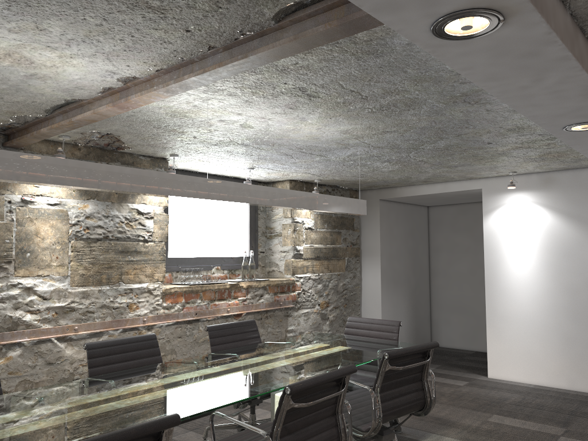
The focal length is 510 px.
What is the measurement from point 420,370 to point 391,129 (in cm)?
152

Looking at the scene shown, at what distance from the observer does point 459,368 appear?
586 cm

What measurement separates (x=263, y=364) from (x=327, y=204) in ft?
3.82

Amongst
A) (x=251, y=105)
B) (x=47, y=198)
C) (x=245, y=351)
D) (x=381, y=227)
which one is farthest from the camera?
(x=381, y=227)

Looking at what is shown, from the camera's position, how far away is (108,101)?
8.44 ft

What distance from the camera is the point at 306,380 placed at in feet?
6.67

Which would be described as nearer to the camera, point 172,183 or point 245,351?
point 172,183

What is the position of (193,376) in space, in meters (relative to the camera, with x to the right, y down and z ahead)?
(-0.52, 0.81, 2.64)

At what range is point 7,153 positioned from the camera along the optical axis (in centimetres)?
193

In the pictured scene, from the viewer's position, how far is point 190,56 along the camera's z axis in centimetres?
208

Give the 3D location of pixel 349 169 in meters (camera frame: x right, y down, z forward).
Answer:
(0.54, -0.49, 4.94)

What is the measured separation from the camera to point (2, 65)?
7.10ft

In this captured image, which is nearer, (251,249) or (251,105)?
(251,105)

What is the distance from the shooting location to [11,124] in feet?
10.4

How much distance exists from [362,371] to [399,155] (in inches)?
69.4

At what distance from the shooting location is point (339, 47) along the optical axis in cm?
201

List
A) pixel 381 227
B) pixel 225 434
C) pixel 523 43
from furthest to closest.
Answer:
pixel 381 227
pixel 225 434
pixel 523 43

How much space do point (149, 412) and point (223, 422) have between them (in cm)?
217

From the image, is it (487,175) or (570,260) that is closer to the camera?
(570,260)

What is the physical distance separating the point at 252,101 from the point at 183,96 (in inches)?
14.2

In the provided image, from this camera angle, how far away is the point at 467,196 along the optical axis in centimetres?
631

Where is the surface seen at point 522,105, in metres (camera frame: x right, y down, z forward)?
(1.05, -0.53, 2.34)

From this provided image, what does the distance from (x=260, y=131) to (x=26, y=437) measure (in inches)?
87.3
